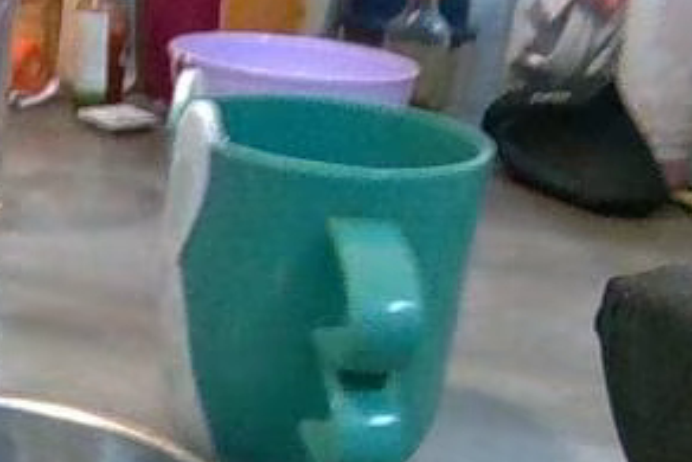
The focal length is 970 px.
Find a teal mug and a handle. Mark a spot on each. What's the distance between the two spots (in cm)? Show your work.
Teal mug: at (321, 216), depth ≈ 20.8 cm
Handle: at (368, 351), depth ≈ 18.8 cm
Difference in the image plane ≈ 2.9 cm
Depth difference = 20.8 - 18.8 = 2.0 cm
Distance = √(difference in the image plane² + depth difference²) = √(2.9² + 2.0²) = 3.5 cm
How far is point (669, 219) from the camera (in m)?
0.526
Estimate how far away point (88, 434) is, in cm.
21.4
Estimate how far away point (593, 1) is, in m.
0.561
